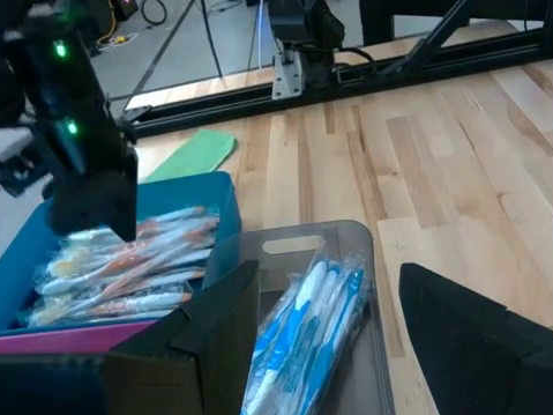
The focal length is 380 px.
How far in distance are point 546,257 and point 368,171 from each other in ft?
0.705

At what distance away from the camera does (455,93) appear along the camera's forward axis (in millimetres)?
548

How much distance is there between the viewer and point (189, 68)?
10.207 feet

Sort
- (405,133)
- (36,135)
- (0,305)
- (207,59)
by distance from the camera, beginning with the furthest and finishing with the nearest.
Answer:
(207,59) → (405,133) → (0,305) → (36,135)

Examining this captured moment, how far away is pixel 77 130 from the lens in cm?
30.5

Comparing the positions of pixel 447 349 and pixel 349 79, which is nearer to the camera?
pixel 447 349

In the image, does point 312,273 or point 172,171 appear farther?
point 172,171

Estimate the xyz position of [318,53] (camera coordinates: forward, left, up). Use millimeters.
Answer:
(587, -66, 241)

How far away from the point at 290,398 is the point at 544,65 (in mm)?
605

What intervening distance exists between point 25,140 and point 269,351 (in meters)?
0.270

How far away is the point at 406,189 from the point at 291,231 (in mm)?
179

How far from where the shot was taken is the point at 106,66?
361.3 cm

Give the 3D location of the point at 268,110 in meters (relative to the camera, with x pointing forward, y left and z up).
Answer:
(0.634, 0.013, 0.163)

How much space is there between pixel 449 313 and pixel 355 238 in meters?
0.247

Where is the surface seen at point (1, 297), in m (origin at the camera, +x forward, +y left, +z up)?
(0.403, 0.287, -0.094)

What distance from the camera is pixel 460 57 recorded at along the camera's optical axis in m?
0.593

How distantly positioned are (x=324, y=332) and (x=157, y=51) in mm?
3827

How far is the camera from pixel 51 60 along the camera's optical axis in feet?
0.915

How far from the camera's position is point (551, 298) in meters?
0.302

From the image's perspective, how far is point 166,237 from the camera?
1.372 ft

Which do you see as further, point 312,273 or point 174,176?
point 174,176

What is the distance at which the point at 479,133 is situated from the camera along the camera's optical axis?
0.472 metres

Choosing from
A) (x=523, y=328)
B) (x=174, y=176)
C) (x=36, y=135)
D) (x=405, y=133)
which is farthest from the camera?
(x=174, y=176)
